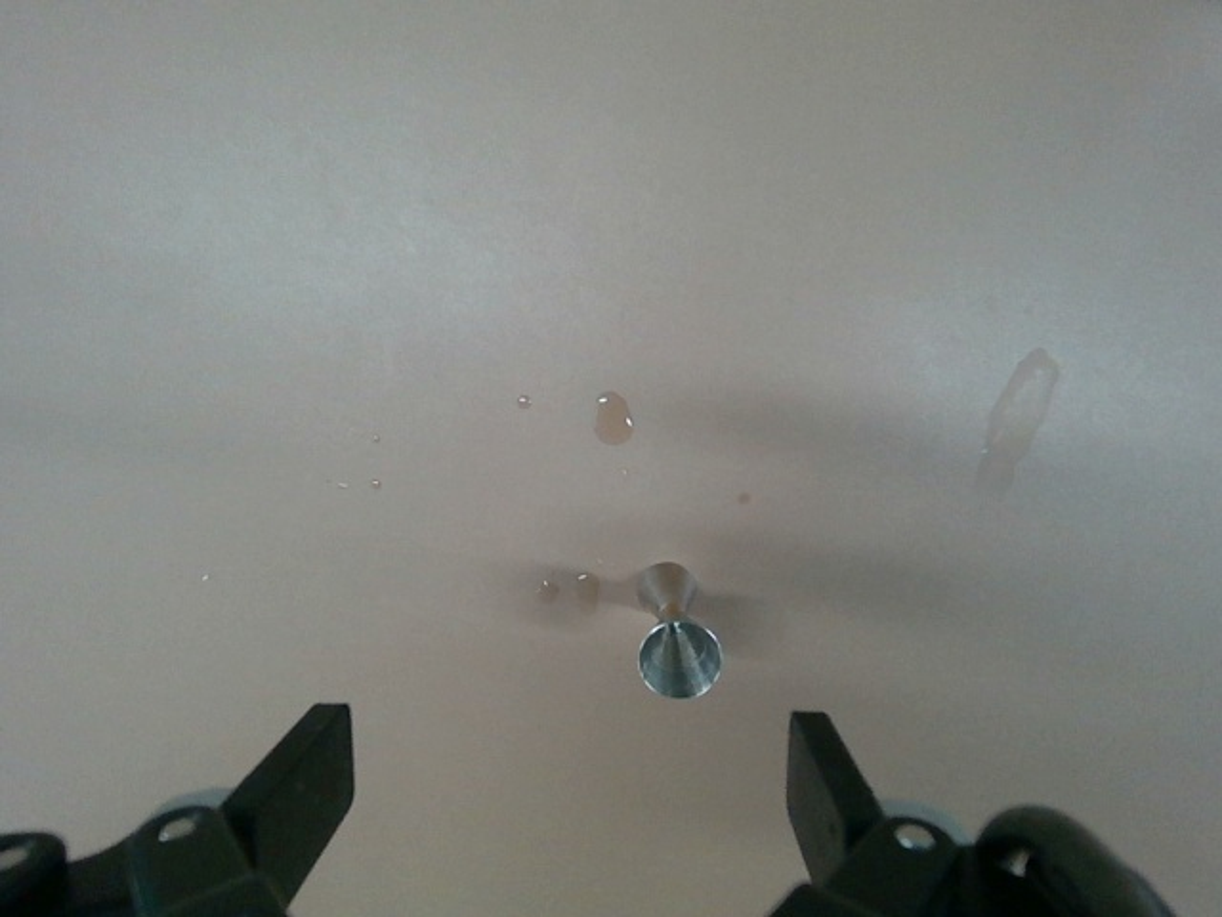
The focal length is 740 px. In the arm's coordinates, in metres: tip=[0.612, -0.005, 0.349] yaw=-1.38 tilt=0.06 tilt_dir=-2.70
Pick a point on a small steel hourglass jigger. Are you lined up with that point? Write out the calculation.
Small steel hourglass jigger: at (680, 650)
Where the gripper would land: (595, 483)
Offset right in the image ≈ 0.050 m
Offset up in the image ≈ -0.084 m
Image right, in the arm's axes = (cos(yaw), sin(yaw)) = (cos(-1.38), sin(-1.38)) = (0.190, -0.982)
Image up, in the arm's axes = (-sin(yaw), cos(yaw)) = (0.982, 0.190)
Move = offset right * image right + offset up * image up = 0.050 * (0.190, -0.982) + (-0.084) * (0.982, 0.190) = (-0.073, -0.065) m
Target = tip + move = (0.612, -0.005) + (-0.073, -0.065) = (0.539, -0.070) m
Length of the move = sqrt((-0.073)^2 + (-0.065)^2) = 0.098 m
Lined up (within 0.02 m)? 0.098 >= 0.02, so no
